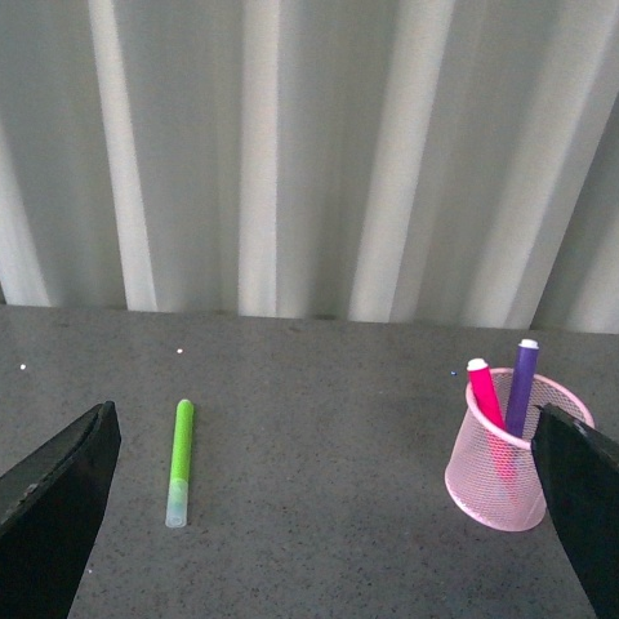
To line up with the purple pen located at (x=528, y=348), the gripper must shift right.
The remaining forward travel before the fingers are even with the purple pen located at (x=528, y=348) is 25.1 centimeters.
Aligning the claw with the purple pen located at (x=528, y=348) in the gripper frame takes 18.7 centimeters right and 14.8 centimeters down.
